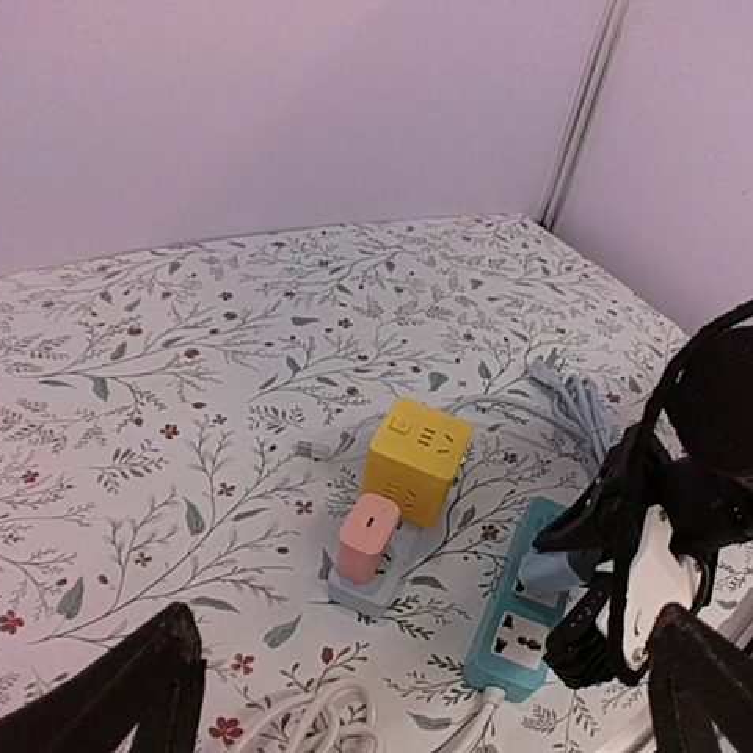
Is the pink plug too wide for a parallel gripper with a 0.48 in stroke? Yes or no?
Yes
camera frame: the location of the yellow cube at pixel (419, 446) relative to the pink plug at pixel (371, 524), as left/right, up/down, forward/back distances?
Right 1.2 in; up 1.7 in; forward 1.4 in
